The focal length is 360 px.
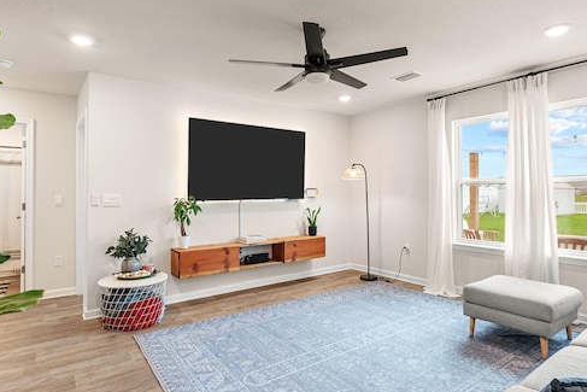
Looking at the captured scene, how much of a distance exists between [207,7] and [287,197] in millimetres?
2845

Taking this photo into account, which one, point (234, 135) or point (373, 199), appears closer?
point (234, 135)

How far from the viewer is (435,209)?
175 inches

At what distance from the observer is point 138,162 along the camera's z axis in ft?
13.0

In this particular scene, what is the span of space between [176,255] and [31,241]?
5.90ft

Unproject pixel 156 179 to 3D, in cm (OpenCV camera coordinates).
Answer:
(-153, -18, 408)

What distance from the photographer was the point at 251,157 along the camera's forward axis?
463 centimetres

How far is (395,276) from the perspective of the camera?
5.15 metres

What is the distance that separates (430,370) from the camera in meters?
2.48

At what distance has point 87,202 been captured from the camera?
367 centimetres

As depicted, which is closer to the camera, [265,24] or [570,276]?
[265,24]

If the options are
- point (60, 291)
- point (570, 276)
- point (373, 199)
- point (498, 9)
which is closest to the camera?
point (498, 9)

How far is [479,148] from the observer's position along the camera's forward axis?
14.4ft

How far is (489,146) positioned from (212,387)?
392cm

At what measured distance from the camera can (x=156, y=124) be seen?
4.10 m

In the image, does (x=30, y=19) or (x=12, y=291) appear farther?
(x=12, y=291)

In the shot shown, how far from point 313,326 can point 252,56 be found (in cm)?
252

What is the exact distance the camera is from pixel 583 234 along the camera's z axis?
3.56 m

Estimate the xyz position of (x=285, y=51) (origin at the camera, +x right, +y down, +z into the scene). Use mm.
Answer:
(-70, -1238, 3149)

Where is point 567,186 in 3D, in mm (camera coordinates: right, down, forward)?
(2761, -95, 3630)

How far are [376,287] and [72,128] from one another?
4319 mm

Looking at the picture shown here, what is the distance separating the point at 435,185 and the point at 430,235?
635 mm

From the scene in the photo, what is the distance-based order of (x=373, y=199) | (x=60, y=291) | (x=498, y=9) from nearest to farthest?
(x=498, y=9)
(x=60, y=291)
(x=373, y=199)
